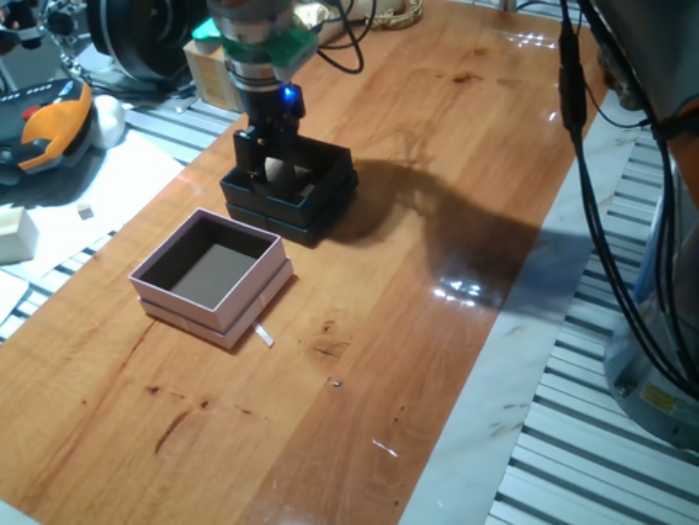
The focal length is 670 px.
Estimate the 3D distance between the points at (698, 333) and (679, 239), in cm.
10.2
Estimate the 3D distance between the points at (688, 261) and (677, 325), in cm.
6.6
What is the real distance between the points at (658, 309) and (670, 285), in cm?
3.0
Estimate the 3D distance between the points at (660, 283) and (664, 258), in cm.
2.9
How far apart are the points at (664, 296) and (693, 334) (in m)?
0.05
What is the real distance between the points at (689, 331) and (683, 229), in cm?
10.9
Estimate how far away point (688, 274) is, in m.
0.68
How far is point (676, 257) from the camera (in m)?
0.70
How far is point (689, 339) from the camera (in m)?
0.68
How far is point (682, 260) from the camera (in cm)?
69.1
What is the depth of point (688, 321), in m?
0.67
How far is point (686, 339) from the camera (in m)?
0.68
